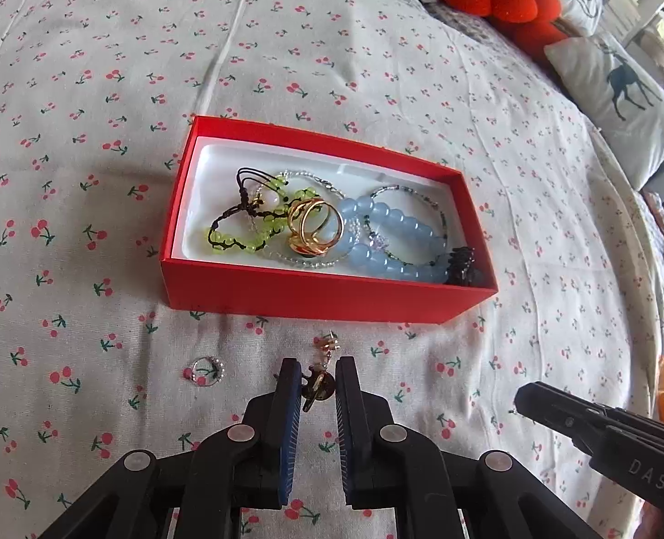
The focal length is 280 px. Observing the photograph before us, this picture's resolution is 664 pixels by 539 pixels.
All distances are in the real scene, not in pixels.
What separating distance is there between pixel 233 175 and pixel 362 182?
0.082 meters

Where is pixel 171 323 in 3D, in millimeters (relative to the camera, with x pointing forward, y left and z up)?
(165, 87, -29)

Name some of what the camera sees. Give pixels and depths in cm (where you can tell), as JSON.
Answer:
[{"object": "green bead bracelet", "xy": [249, 238]}, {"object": "pale blue bead bracelet", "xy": [391, 242]}, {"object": "cherry-print bedspread", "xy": [93, 105], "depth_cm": 18.8}, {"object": "small dark-gold earring", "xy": [318, 386]}, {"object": "beaded ring", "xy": [205, 370]}]

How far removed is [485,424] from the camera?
7.98 inches

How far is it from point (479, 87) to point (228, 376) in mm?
485

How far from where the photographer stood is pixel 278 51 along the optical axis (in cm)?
28.4

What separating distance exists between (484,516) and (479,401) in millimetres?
178

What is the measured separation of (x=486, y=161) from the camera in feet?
1.122

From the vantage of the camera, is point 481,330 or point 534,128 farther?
point 534,128

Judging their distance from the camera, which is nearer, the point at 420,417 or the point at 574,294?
the point at 420,417

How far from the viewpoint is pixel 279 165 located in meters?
0.191

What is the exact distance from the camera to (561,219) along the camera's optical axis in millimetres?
348

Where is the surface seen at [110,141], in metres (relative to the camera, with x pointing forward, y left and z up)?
(0.184, 0.155, 0.091)

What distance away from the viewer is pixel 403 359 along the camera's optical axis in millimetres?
206

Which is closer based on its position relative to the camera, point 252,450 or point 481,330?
point 252,450

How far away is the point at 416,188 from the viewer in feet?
0.724

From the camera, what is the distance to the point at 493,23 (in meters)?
0.577

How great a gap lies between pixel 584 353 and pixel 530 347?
102mm
